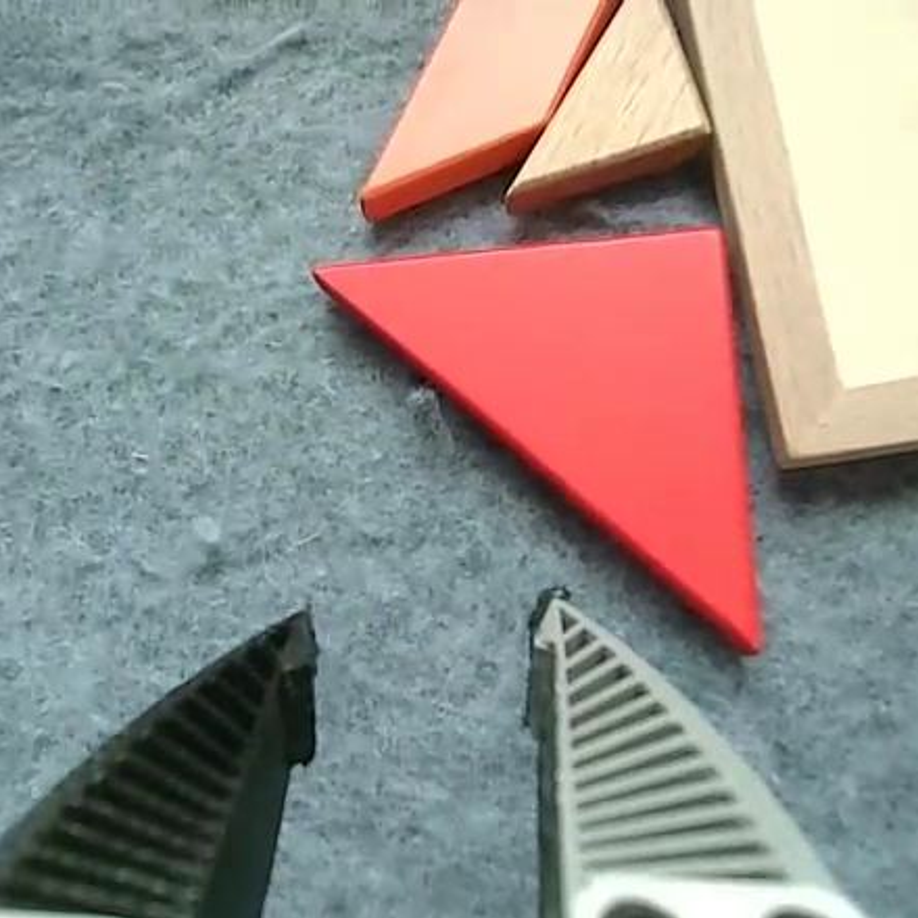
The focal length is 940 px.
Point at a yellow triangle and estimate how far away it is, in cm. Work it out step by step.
Position in the image: (631, 119)
Edge pixels: (569, 94), (679, 161)
Span in pixels = √((679 − 569)² + (161 − 94)²) = 129 px
True span ≈ 2.2 cm
Distance from the camera = focal length × true span ÷ span in pixels = 940 × 2.2 ÷ 129 = 16.0 cm
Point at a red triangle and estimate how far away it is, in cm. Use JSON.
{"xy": [589, 349], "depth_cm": 15.0}
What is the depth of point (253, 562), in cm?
16.5
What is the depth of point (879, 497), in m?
0.146
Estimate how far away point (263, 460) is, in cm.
16.9
